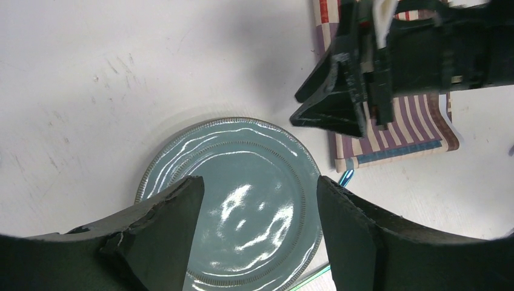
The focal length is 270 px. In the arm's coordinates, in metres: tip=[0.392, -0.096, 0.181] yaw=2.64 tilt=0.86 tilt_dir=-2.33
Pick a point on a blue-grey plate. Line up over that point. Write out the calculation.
Blue-grey plate: at (257, 234)
Going straight down, the gripper lands at: (219, 164)
Gap right in the image ≈ 0.046 m
Gap up in the image ≈ -0.089 m
Image right, in the arm's axes = (cos(yaw), sin(yaw)) = (cos(2.64), sin(2.64)) = (-0.877, 0.481)
Image up, in the arm's axes = (-sin(yaw), cos(yaw)) = (-0.481, -0.877)
Move = gap right · image right + gap up · image up = 0.046 · (-0.877, 0.481) + (-0.089) · (-0.481, -0.877) = (0.002, 0.100) m
New position = tip + move = (0.392, -0.096) + (0.002, 0.100) = (0.394, 0.004) m
Distance to move = √(0.002² + 0.100²) = 0.100 m
Lined up to begin with (within 0.02 m)? 0.100 ≥ 0.02, so no
